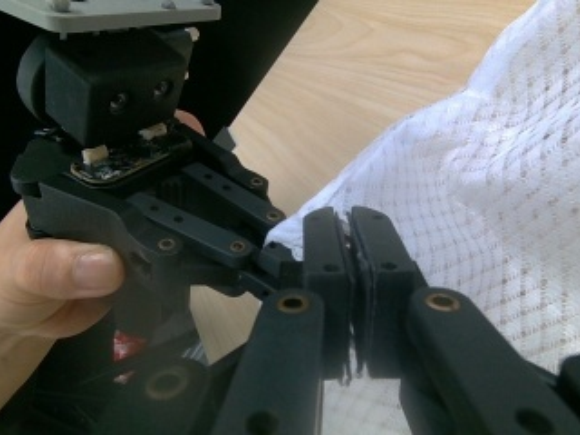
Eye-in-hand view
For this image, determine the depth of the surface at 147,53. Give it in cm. Approx. 13.5 centimeters
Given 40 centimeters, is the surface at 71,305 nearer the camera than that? Yep
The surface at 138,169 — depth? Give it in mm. Approx. 137 millimeters
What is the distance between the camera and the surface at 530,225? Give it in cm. Approx. 14.8 centimeters
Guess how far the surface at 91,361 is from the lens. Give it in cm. Approx. 131.6 centimeters
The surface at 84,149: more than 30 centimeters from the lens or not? Nope
